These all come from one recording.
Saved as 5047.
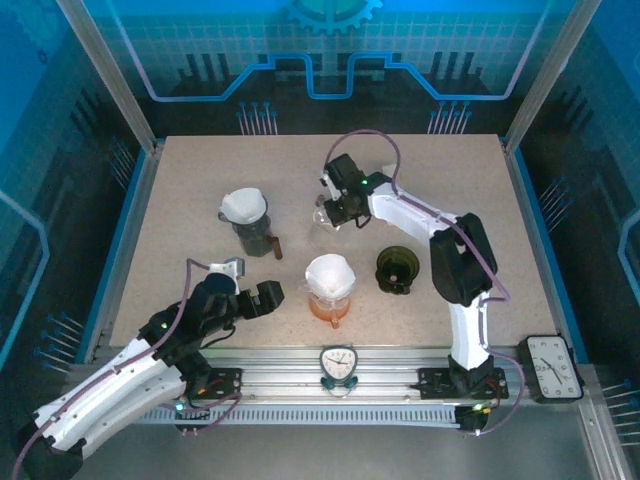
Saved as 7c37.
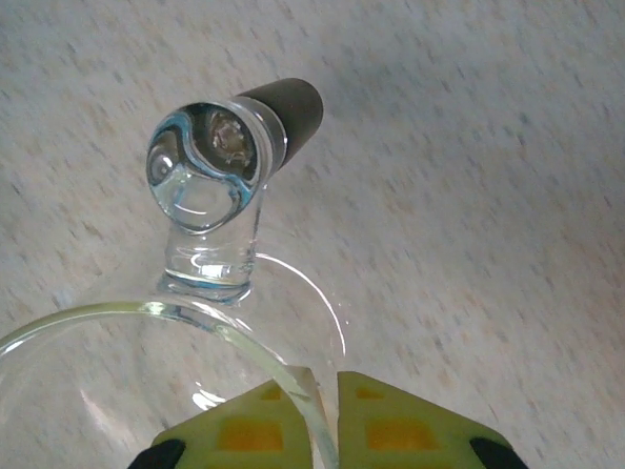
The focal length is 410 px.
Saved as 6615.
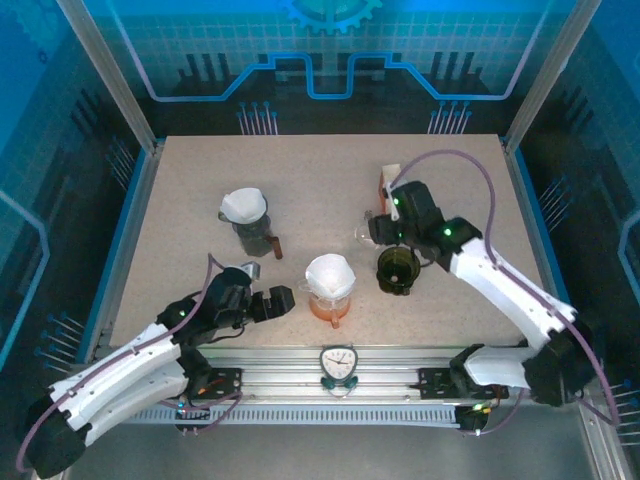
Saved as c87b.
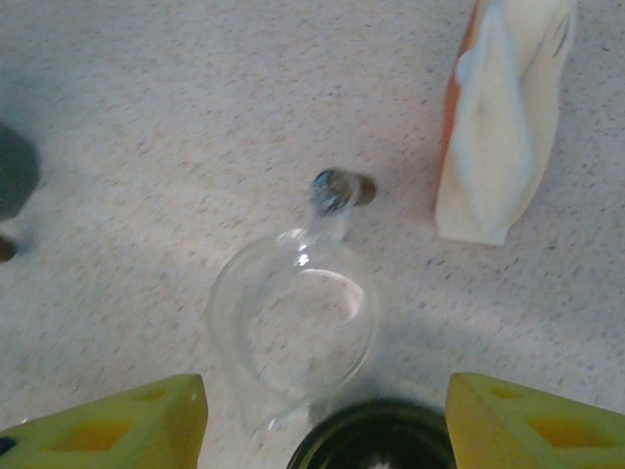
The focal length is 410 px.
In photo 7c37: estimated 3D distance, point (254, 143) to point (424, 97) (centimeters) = 12
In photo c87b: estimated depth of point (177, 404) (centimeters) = 8
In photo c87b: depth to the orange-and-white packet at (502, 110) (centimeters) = 22
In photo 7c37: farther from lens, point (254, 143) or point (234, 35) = point (234, 35)
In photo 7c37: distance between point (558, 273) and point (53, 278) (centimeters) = 22
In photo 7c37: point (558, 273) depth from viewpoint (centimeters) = 18
